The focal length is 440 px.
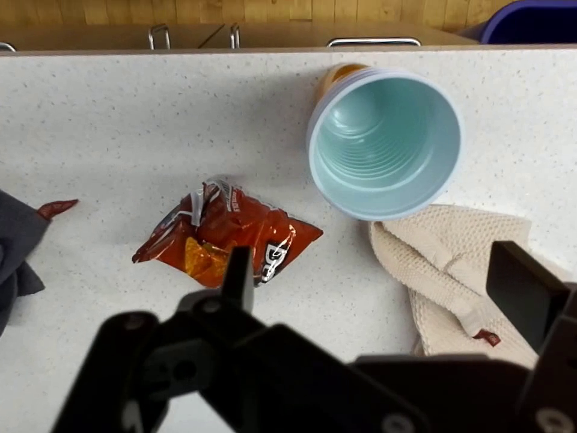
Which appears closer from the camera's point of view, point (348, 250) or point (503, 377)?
point (503, 377)

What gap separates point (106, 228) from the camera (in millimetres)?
435

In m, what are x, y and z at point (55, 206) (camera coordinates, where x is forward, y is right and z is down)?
(0.413, -0.219, -0.009)

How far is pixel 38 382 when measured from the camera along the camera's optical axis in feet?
1.74

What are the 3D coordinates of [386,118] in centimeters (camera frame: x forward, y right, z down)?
(35.0, 7.8, -7.8)

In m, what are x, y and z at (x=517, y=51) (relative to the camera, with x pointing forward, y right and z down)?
(0.370, 0.192, -0.138)

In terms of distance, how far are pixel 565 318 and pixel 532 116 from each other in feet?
1.16

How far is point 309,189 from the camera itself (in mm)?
421

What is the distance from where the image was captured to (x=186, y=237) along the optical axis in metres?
0.36

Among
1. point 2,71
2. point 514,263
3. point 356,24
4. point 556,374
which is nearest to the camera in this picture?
point 556,374

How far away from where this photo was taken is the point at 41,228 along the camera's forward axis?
0.42 m

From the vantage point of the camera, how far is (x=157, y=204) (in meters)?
0.42

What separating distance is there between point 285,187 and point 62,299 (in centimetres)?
27.2

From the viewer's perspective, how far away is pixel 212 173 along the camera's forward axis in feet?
1.35

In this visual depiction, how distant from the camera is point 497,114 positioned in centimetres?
39.4

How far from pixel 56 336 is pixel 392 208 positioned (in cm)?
41.5

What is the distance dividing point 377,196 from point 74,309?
0.36 meters

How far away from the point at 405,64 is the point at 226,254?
22.1 centimetres

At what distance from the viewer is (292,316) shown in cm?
49.4

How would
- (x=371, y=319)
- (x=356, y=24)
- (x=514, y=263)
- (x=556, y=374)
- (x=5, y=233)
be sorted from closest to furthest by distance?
1. (x=556, y=374)
2. (x=514, y=263)
3. (x=5, y=233)
4. (x=371, y=319)
5. (x=356, y=24)

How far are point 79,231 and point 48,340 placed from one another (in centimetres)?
15.6

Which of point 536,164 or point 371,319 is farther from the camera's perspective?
point 371,319

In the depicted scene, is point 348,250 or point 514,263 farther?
point 348,250
